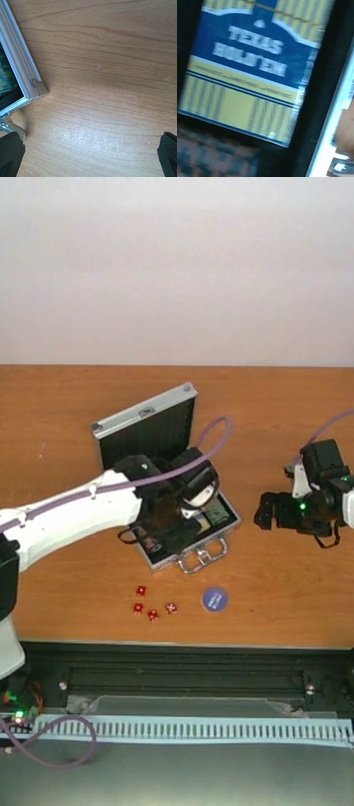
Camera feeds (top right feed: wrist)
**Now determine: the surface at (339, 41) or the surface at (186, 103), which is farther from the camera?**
the surface at (186, 103)

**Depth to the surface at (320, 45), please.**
~15.3 centimeters

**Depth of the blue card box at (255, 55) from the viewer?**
~16.0 centimeters

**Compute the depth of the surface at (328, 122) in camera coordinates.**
~14.7 centimeters

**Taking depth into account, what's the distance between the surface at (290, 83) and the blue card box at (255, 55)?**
~2.4 centimeters

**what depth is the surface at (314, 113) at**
~15.1 centimeters

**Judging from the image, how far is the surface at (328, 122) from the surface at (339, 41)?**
~4.1 centimeters

